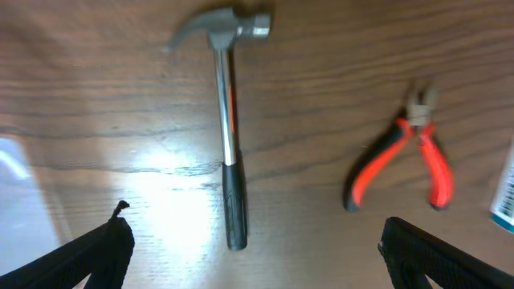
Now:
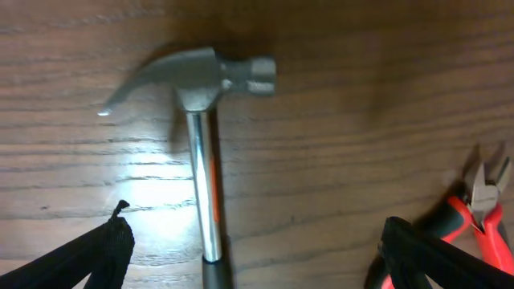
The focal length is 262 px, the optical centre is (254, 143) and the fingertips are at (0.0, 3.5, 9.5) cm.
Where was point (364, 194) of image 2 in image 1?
[336, 117]
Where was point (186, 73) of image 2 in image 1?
[215, 24]
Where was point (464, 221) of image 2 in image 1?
[406, 133]
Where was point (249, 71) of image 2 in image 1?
[253, 22]
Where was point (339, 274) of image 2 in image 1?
[323, 185]
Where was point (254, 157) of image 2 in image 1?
[258, 87]
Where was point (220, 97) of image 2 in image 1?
[235, 40]
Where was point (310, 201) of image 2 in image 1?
[297, 123]
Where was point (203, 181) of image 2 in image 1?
[224, 105]
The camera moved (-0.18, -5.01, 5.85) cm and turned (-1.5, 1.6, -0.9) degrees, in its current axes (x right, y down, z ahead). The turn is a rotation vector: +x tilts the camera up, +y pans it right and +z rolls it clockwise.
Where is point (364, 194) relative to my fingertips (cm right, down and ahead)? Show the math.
Same point in image 1: (336, 117)
Lens distortion: small
With the camera's turn undone = (336, 117) rotated by (1.5, -1.6, 0.9) degrees = (329, 112)
Parallax in y = 112 - 194 = -82 px
Pixels from centre = 112 - 143 = -31 px
Depth = (focal length × move down - pixels from centre × move ahead) / parallax = (262 × (-5.01) - (-31) × 5.85) / (-82) = (-1312.62 - (-181.35)) / (-82) = -1131.27 / (-82) = 13.8 cm
Right of the camera = (x - centre x) × depth / focal length = (364 - 254) × 13.8 / 262 = 5.8 cm
Down from the camera = (y - centre y) × depth / focal length = (194 - 143) × 13.8 / 262 = 2.7 cm
From the fingertips = (right, down, depth) - fingertips = (5.8, 2.7, 13.8) - (0.0, 3.5, 9.5) = (5.8, -0.8, 4.3) cm
Between the fingers? no
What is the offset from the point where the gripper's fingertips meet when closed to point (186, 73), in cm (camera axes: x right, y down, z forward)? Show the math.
Same point in image 1: (215, 24)
Lens distortion: small
With the camera's turn undone = (215, 24) rotated by (1.5, -1.6, 0.9) degrees = (209, 14)
Parallax in y = 14 - 73 = -59 px
Pixels from centre = 14 - 143 = -129 px
Depth = (focal length × move down - pixels from centre × move ahead) / parallax = (262 × (-5.01) - (-129) × 5.85) / (-59) = (-1312.62 - (-754.65)) / (-59) = -557.97 / (-59) = 9.5 cm
Right of the camera = (x - centre x) × depth / focal length = (186 - 254) × 9.5 / 262 = -2.5 cm
Down from the camera = (y - centre y) × depth / focal length = (73 - 143) × 9.5 / 262 = -2.5 cm
From the fingertips = (right, down, depth) - fingertips = (-2.5, -2.5, 9.5) - (0.0, 3.5, 9.5) = (-2.5, -6.0, 0.0) cm
Between the fingers? no
